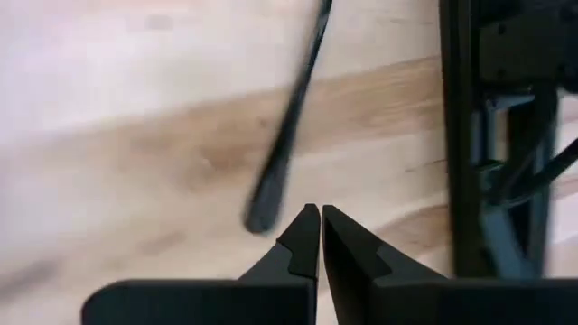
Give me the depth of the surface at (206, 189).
0.157 m.
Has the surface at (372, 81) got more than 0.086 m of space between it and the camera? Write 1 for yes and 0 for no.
1
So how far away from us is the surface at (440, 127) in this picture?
0.190 m.
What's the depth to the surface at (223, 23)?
0.142 m.
